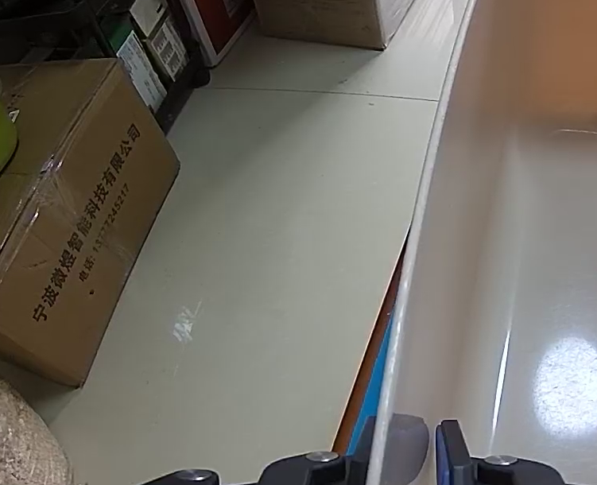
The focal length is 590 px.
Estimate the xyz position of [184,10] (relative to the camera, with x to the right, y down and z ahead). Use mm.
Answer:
(-198, -376, 914)

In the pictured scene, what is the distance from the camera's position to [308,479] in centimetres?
8.9

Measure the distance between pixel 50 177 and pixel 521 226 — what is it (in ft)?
1.933

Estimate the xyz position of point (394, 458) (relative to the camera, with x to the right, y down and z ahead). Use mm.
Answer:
(16, 38, 100)

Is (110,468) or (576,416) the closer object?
(576,416)

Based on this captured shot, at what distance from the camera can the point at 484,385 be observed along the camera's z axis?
19.8 centimetres

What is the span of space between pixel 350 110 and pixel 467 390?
2.477 ft

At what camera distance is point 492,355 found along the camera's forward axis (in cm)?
20.5

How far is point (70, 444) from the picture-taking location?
724 mm

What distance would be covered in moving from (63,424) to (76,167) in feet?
1.106

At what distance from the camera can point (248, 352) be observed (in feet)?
2.396

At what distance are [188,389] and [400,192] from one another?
1.246 feet

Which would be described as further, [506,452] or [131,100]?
[131,100]

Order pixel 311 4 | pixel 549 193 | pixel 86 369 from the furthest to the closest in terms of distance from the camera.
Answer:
1. pixel 311 4
2. pixel 86 369
3. pixel 549 193

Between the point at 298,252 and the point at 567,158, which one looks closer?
the point at 567,158

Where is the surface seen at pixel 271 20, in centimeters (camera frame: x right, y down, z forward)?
(-5.9, -39.1, 100.5)

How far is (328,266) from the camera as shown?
765 mm

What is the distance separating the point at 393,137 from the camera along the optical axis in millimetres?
853

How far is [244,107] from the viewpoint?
95.8 cm

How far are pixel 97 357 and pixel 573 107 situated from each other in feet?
2.319

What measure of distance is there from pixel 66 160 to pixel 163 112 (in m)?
0.279

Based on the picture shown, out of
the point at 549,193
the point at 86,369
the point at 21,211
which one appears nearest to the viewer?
the point at 549,193

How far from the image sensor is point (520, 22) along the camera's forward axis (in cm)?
20.6
